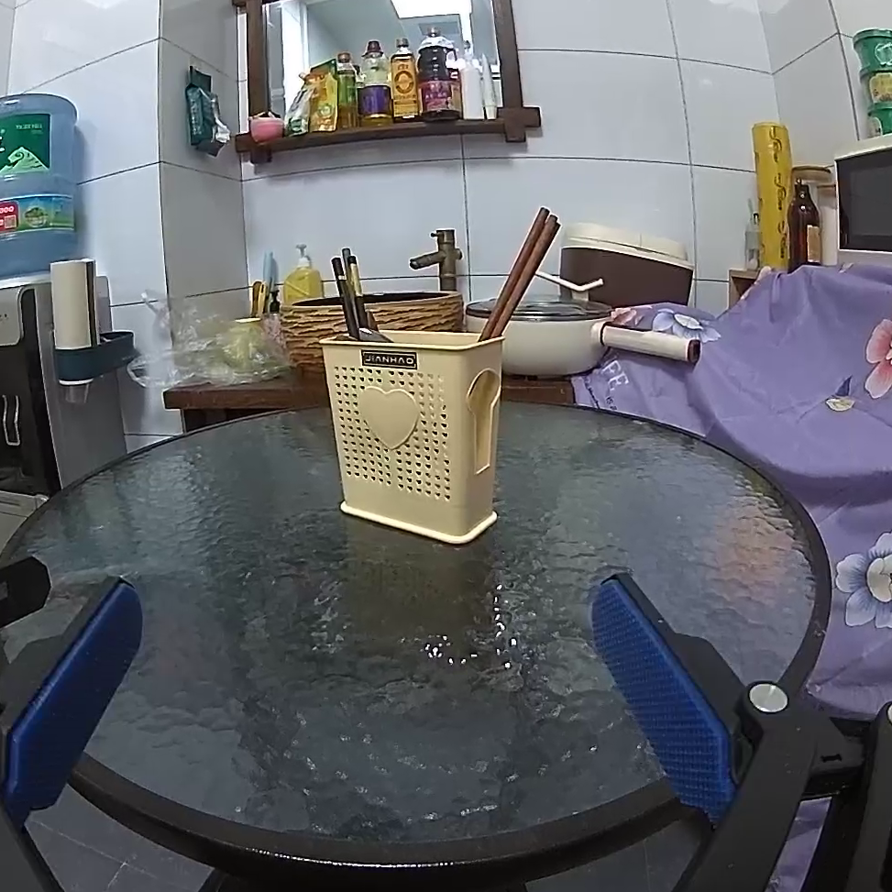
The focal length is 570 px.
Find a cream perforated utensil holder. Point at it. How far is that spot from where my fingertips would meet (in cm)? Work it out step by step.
Where the fingertips would meet: pixel (369, 571), depth: about 12.9 cm
Cream perforated utensil holder: pixel (415, 434), depth: about 43.1 cm
Ahead = object depth - fingertip depth = 43.1 - 12.9 = 30.2 cm
Right of the fingertips: about 3.8 cm
Down from the fingertips: about -2.2 cm
Distance = sqrt(ahead^2 + right^2 + down^2) = sqrt(30.2^2 + 3.8^2 + (-2.2)^2) = 30.5 cm
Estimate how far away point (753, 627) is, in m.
0.276
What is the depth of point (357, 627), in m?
0.339
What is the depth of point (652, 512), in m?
0.455
